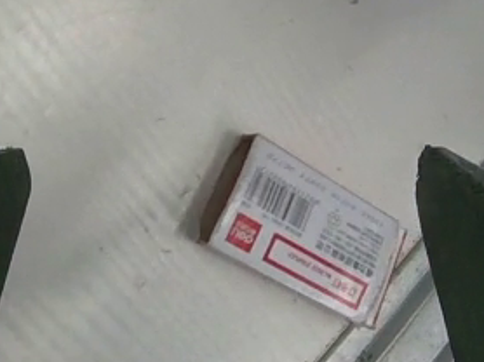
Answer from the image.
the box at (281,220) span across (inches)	1.5
